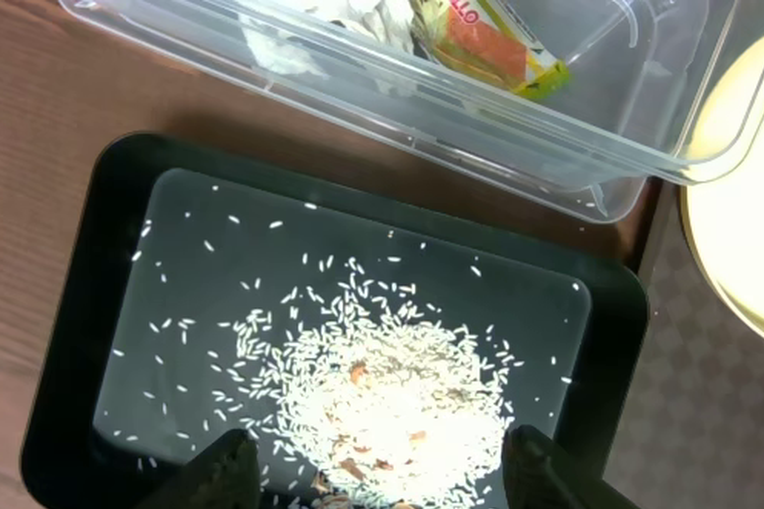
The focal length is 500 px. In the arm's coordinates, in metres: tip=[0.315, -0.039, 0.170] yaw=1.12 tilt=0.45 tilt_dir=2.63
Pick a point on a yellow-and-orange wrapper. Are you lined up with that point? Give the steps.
Yellow-and-orange wrapper: pixel (472, 33)
Spot straight below the gripper: (363, 337)
Offset right in the picture ~ 0.054 m
Offset up in the picture ~ 0.157 m
Picture right, in the arm's axes = (cos(yaw), sin(yaw)) = (cos(1.12), sin(1.12)) = (0.436, 0.900)
Picture up, in the arm's axes = (-sin(yaw), cos(yaw)) = (-0.900, 0.436)
Move = offset right * picture right + offset up * picture up = 0.054 * (0.436, 0.900) + 0.157 * (-0.900, 0.436) = (-0.118, 0.117) m
New position = tip + move = (0.315, -0.039) + (-0.118, 0.117) = (0.197, 0.078) m
Length of the move = sqrt((-0.118)**2 + 0.117**2) = 0.166 m
Lined up (within 0.02 m)? 0.166 >= 0.02, so no
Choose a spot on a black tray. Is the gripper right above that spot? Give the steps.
Black tray: pixel (83, 479)
Spot straight below the gripper: (363, 337)
Offset right in the picture ~ -0.147 m
Offset up in the picture ~ -0.075 m
Picture right, in the arm's axes = (cos(yaw), sin(yaw)) = (cos(1.12), sin(1.12)) = (0.436, 0.900)
Picture up, in the arm's axes = (-sin(yaw), cos(yaw)) = (-0.900, 0.436)
Move = offset right * picture right + offset up * picture up = -0.147 * (0.436, 0.900) + (-0.075) * (-0.900, 0.436) = (0.003, -0.165) m
New position = tip + move = (0.315, -0.039) + (0.003, -0.165) = (0.318, -0.204) m
Length of the move = sqrt(0.003**2 + (-0.165)**2) = 0.165 m
Lined up (within 0.02 m)? 0.165 >= 0.02, so no
